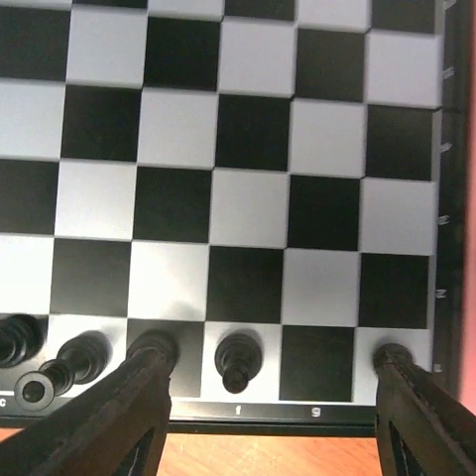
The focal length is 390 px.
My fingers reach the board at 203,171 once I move one inch left, one inch up and three inches forward.
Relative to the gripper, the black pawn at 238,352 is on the left.
